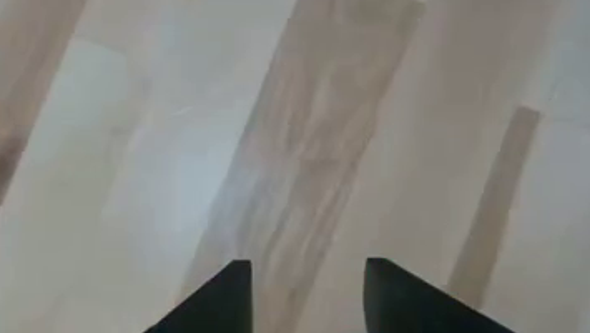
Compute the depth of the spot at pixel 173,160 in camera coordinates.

The scene depth at the spot at pixel 173,160 is 0.212 m.

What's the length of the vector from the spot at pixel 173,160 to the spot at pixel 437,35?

The actual distance between the spot at pixel 173,160 and the spot at pixel 437,35 is close to 0.111 m.

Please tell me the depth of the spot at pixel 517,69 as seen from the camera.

The depth of the spot at pixel 517,69 is 0.198 m.

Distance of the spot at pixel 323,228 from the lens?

The z-distance from the camera to the spot at pixel 323,228 is 0.199 m.

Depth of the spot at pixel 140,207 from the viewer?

The spot at pixel 140,207 lies at roughly 0.211 m from the camera.

